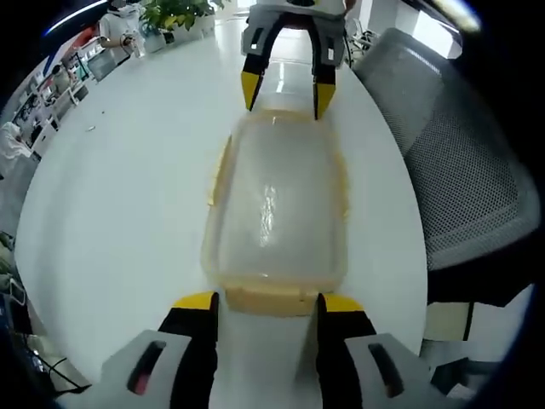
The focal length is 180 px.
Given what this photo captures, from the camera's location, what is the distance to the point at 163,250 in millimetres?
134

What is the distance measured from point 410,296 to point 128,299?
10.43 inches

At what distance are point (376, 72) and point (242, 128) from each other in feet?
1.109

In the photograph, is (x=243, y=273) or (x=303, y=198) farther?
(x=303, y=198)

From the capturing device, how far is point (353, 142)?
0.184 metres

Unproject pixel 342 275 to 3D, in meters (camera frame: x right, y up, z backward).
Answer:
(0.057, -0.051, -0.129)

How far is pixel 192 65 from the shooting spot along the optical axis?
29.1 centimetres

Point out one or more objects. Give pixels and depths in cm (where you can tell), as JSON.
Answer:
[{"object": "white table", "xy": [128, 204], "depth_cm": 15.1}, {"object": "clear plastic food container", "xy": [274, 200]}, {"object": "grey mesh chair", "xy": [464, 170]}]

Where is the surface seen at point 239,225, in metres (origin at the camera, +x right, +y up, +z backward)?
(-0.025, -0.012, -0.144)

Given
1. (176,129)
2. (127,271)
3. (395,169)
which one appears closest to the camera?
(127,271)

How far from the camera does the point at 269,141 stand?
0.588 ft

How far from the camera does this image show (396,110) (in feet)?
0.737

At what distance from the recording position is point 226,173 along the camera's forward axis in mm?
163

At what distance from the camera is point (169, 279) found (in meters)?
0.126

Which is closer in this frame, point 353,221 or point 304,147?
point 353,221

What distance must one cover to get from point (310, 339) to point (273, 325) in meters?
0.031

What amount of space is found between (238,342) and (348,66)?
533 millimetres

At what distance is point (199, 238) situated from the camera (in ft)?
0.458
